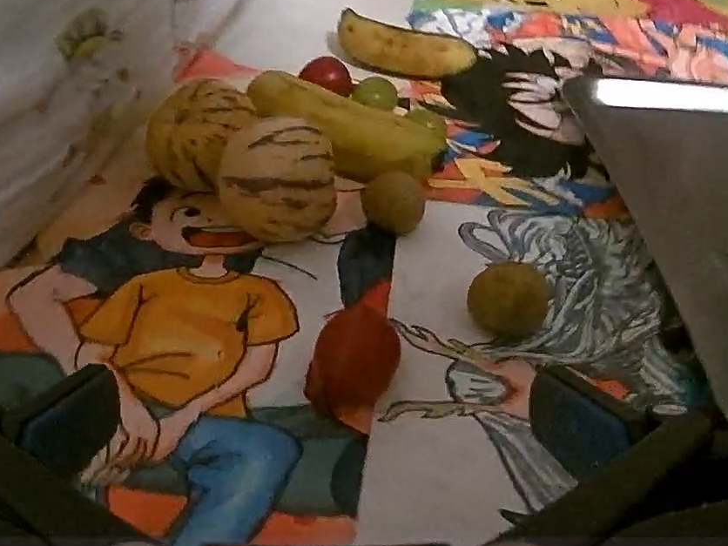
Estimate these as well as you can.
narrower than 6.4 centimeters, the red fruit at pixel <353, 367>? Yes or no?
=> Yes
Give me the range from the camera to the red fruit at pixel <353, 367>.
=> 19.6 centimeters
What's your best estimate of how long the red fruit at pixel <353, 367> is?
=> 3.7 centimeters
